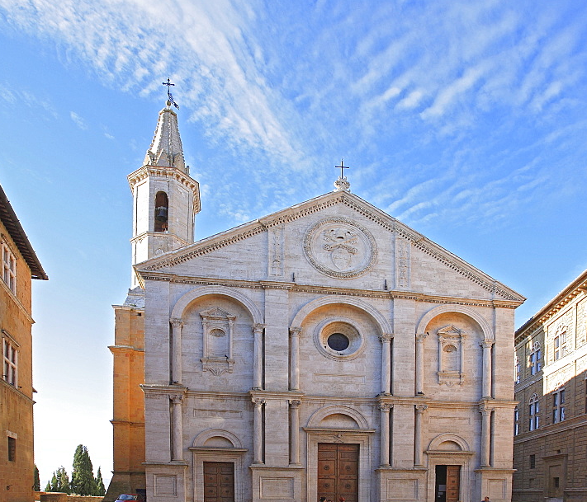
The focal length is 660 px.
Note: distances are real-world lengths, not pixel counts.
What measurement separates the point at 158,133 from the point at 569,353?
3069 cm

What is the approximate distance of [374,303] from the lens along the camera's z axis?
30.7 m

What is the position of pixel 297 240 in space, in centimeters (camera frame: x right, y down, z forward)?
(19, -49, 3095)

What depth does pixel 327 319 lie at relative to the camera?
100 feet

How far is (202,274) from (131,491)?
55.3ft

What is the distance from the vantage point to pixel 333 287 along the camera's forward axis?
30.5 metres

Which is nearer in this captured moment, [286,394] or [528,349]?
[286,394]

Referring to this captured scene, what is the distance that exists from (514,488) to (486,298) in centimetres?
2392

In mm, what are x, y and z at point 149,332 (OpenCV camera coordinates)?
(-6217, 3526, 28327)

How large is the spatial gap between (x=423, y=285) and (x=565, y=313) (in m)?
16.9

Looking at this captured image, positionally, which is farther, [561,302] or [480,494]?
[561,302]

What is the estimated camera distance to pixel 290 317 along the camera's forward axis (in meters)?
29.9

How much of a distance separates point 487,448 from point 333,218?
12810 millimetres

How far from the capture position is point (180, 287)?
96.2ft

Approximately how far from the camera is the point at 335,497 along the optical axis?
29140 mm

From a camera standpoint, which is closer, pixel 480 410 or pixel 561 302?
pixel 480 410

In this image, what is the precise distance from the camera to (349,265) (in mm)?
31102

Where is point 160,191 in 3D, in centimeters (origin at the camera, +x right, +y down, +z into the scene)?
(-866, -386, 4308)

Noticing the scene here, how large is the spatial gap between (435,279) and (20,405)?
65.8ft

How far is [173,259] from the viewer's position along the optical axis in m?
29.4

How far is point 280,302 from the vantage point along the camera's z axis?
97.8 ft
